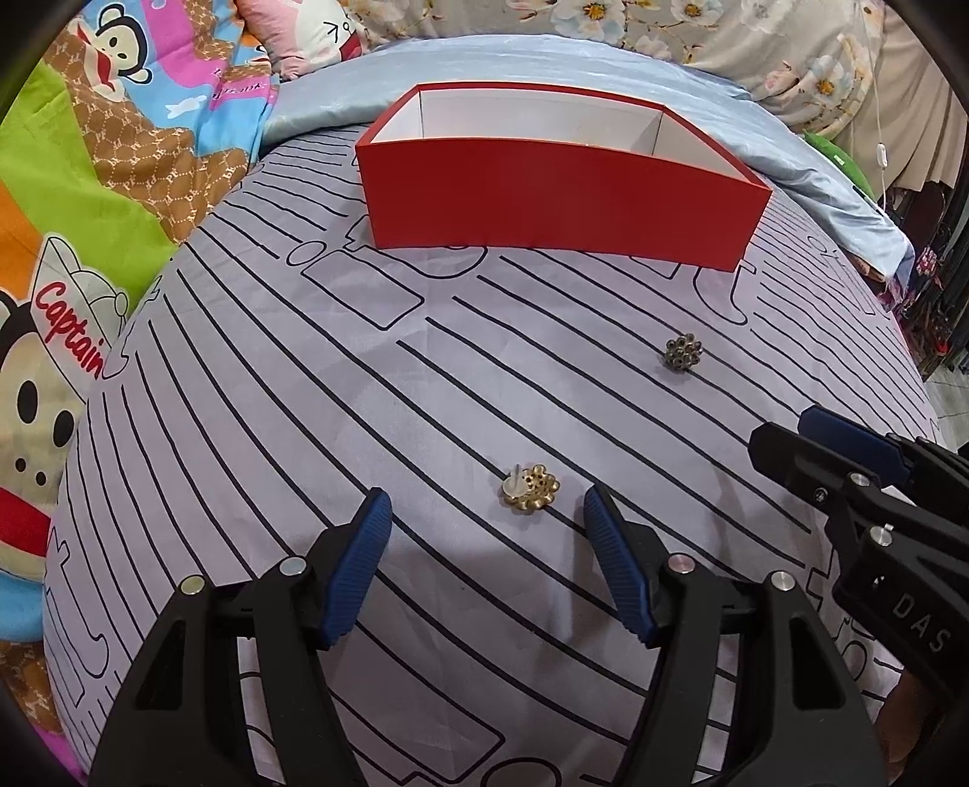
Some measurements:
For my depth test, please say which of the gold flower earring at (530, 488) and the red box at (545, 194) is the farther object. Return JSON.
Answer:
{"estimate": "red box"}
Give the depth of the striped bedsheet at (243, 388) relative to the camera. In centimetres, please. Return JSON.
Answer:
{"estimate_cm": 14.8}
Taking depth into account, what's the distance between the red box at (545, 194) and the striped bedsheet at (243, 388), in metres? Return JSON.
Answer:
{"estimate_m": 0.174}
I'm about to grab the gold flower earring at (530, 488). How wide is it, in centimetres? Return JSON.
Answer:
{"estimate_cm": 1.7}
